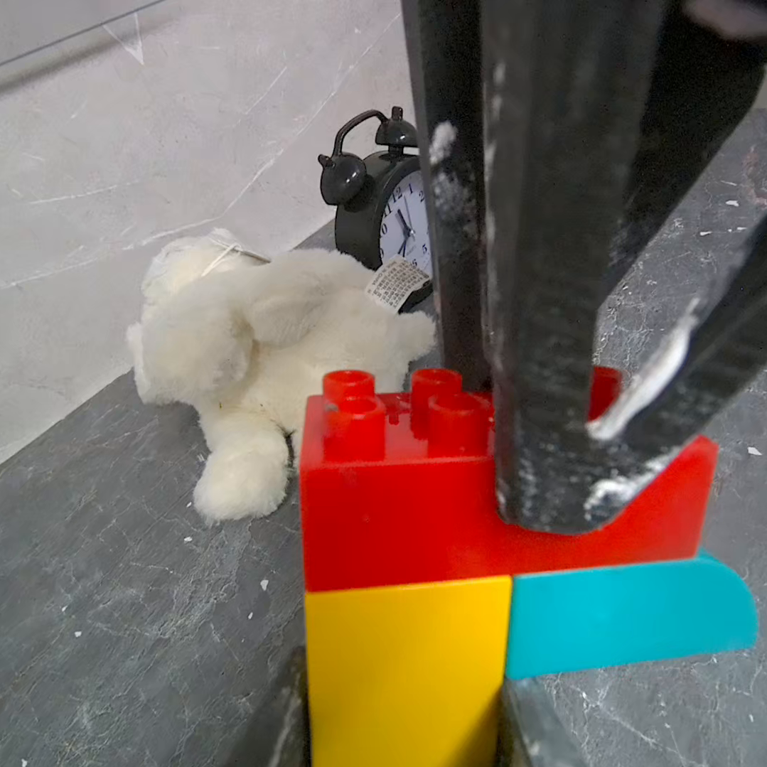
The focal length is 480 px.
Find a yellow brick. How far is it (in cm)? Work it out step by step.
Position in the image: (403, 647)
Edges: (309, 693), (500, 683)
Span in the image = sqrt((500 - 309)**2 + (693 - 683)**2) = 191 px
True span ~ 3.0 cm
Distance from the camera = focal length * true span / span in the image = 480 * 3.0 / 191 = 7.5 cm
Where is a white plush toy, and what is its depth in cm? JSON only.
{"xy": [247, 327], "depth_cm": 24.2}
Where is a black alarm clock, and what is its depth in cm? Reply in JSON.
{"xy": [374, 188], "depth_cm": 34.3}
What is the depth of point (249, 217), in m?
0.529
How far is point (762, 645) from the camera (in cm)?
19.1
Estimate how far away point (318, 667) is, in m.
0.072
